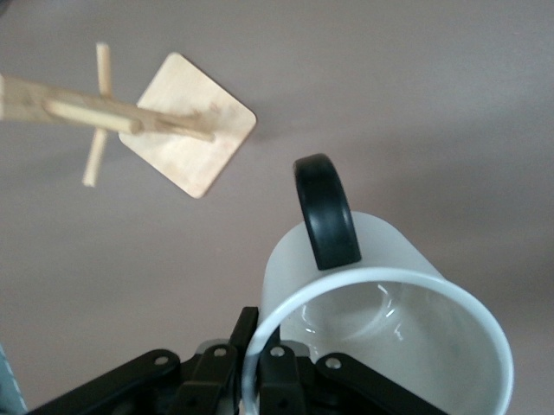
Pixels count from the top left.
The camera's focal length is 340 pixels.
[request] Output the position of the cup relative to the camera: x, y, z in centimeters, axes x right, y down, z forward.
[reply] (7.4, 5.8, 18.0)
[request] What are the camera-frame x, y, z coordinates of the black handle, in centimeters? The axes are x right, y down, z forward.
[reply] (1.5, -0.3, 11.5)
